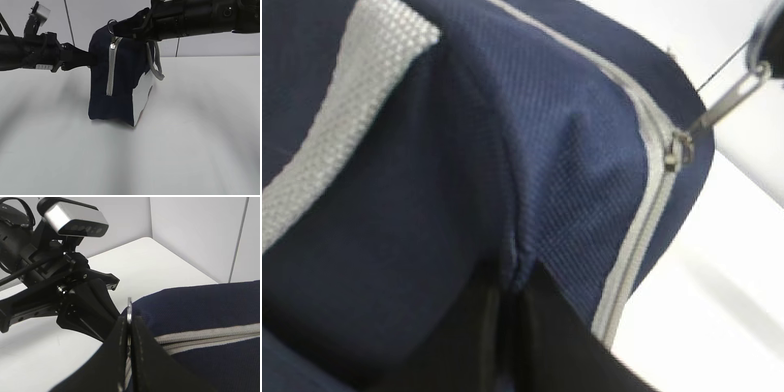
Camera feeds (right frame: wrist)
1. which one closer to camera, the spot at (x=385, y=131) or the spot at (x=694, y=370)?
the spot at (x=385, y=131)
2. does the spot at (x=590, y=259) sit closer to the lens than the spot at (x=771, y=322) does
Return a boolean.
true
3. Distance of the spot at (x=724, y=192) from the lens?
26.3 inches
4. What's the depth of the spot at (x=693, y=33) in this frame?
26.8 inches
